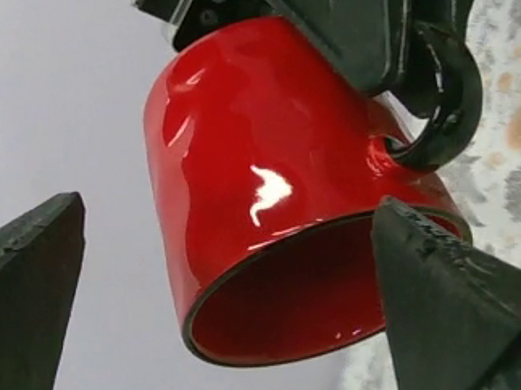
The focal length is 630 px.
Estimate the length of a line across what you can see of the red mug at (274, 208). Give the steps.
True span ≈ 10.9 cm
Endpoints: (171, 62), (366, 337)
Span in pixels = √((366 − 171)² + (337 − 62)²) = 337 px
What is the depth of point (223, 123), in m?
0.18
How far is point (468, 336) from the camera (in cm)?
8.6
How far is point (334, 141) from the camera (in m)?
0.17
